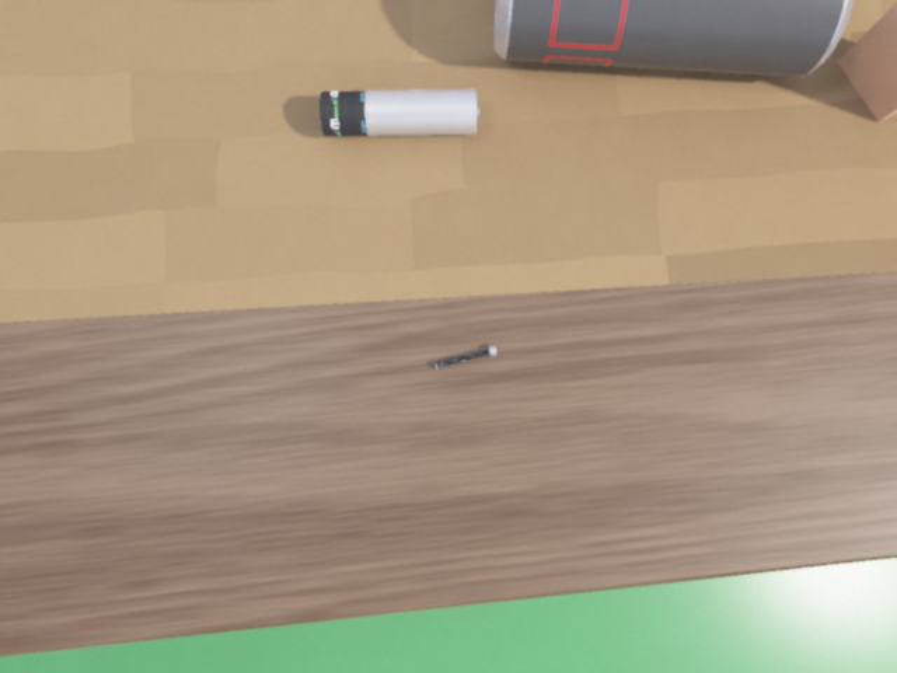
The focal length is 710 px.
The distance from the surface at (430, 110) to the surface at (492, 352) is 4.1 in.
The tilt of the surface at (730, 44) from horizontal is 69°.
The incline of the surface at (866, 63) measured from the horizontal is 90°.
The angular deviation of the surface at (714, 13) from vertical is 46°.
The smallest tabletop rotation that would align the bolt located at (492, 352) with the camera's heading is 74°.
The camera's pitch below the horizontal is 80°.
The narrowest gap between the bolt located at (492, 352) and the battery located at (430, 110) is 3.5 in.
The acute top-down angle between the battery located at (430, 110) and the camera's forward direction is 88°.
